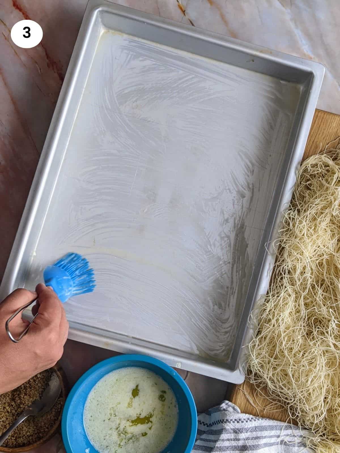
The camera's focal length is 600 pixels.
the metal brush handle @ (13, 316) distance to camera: 634 mm
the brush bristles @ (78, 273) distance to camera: 751 mm
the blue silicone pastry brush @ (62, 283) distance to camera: 727 mm
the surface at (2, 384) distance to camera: 653 mm
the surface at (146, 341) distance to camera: 755 mm
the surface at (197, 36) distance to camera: 752 mm
